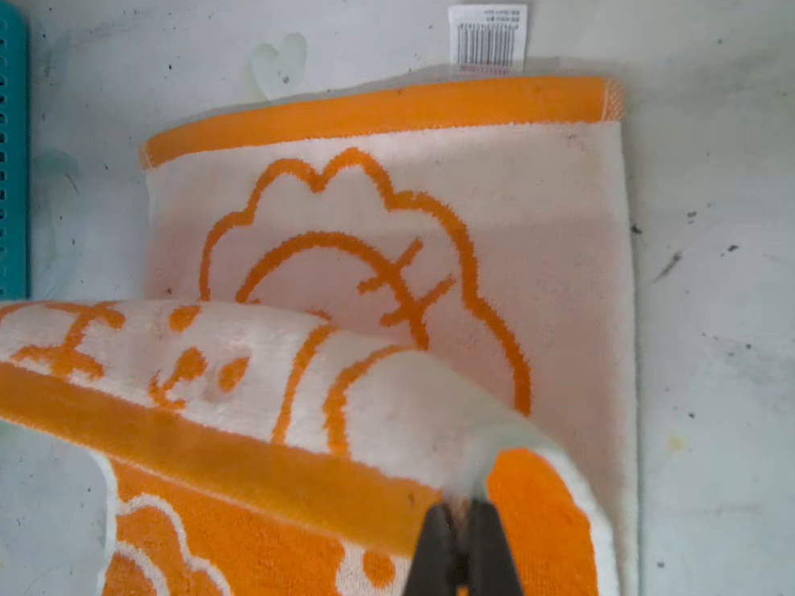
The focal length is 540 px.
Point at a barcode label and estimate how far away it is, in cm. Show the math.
Position in the image: (485, 27)
Opposite edges: (450, 40), (526, 40)
Size in the image = 526 − 450 = 76 px
Actual size ≈ 2.9 cm
Distance from the camera = focal length × actual size ÷ size in the image = 540 × 2.9 ÷ 76 = 20.6 cm
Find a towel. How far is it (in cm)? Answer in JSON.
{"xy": [372, 351], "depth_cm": 14.3}
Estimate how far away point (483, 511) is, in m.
0.088
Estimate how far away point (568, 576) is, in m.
0.172
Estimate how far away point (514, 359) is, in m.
0.189
